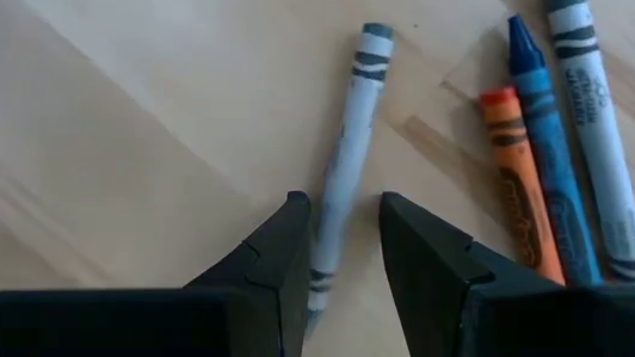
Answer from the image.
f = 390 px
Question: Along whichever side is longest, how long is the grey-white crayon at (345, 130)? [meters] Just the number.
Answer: 0.089

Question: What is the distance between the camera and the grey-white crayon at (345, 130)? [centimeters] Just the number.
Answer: 10.5

